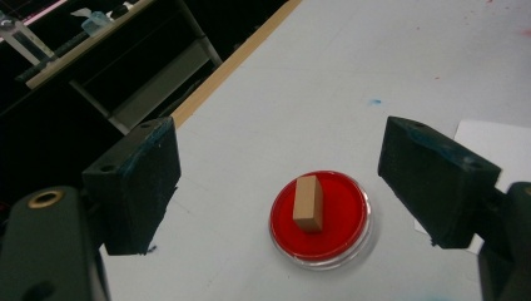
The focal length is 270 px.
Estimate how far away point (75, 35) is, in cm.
116.4
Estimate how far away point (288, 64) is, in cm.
40.2
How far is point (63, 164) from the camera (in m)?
1.529
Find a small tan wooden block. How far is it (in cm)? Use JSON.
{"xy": [308, 191], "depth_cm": 19.4}
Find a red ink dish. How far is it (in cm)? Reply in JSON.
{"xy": [319, 251], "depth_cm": 18.6}
